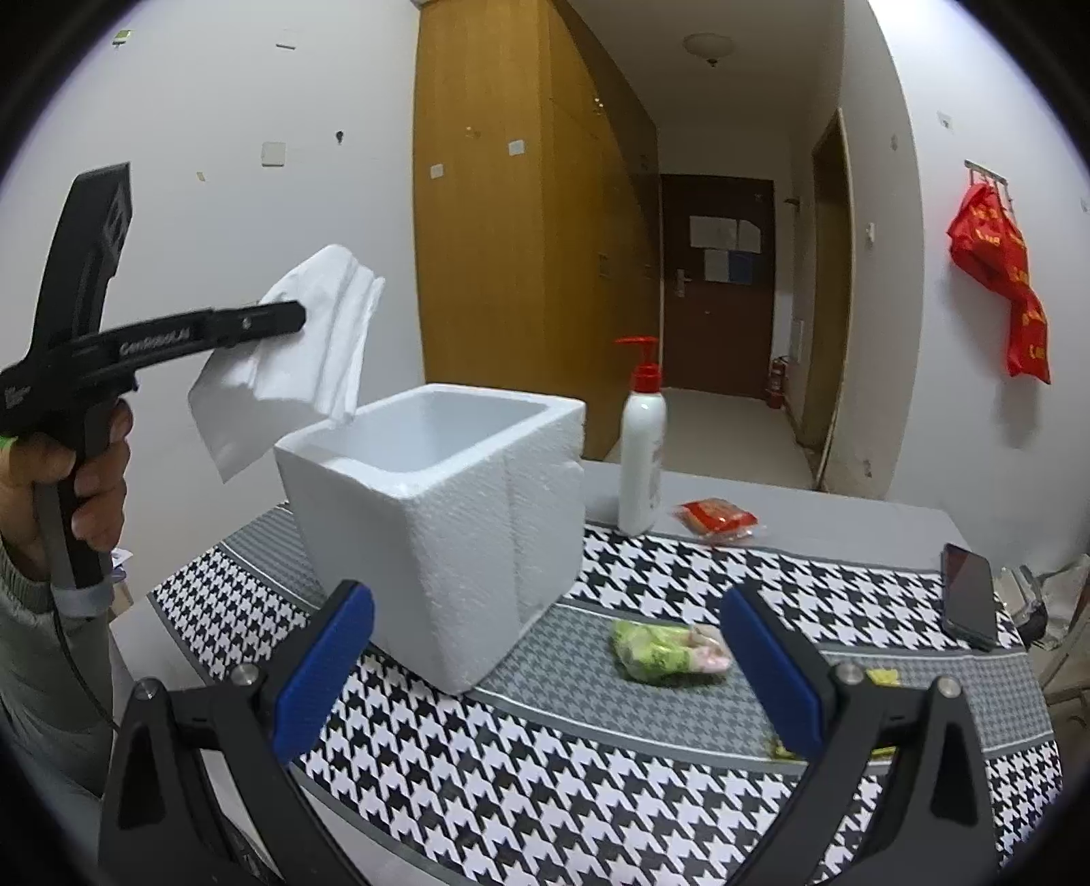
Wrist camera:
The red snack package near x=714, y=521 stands 2.7 cm high.
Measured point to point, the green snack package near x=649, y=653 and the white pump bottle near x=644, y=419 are 21.1 cm apart.
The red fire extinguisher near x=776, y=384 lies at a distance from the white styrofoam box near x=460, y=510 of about 369.1 cm.
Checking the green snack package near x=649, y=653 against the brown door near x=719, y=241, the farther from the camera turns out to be the brown door.
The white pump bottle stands 16.3 cm high.
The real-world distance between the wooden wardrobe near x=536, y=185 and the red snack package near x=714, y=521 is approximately 133.6 cm.
